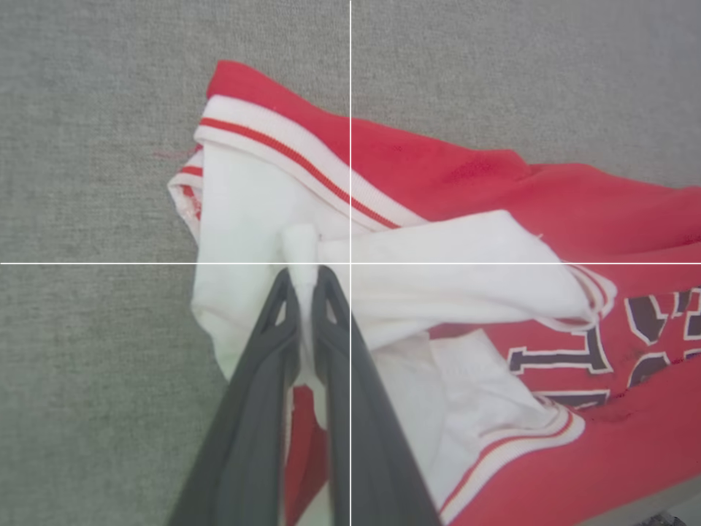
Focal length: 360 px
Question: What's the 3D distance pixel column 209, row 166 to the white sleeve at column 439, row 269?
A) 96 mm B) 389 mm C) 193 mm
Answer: A

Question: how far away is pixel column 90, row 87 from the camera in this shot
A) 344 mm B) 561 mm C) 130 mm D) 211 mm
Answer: C

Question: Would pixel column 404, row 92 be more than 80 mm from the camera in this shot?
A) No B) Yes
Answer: B

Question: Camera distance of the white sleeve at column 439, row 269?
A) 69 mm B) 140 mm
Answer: B

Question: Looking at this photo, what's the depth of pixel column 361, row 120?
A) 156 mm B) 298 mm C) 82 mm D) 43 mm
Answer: A

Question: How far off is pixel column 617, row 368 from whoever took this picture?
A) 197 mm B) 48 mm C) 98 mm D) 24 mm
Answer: A

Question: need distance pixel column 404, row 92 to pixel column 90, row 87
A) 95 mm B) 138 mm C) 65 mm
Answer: B

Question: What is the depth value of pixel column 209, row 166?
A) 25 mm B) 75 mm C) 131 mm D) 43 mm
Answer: C

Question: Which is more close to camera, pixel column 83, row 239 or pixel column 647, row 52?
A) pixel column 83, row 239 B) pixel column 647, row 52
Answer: A

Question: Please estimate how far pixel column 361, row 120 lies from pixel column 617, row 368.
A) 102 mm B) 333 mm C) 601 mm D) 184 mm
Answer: D

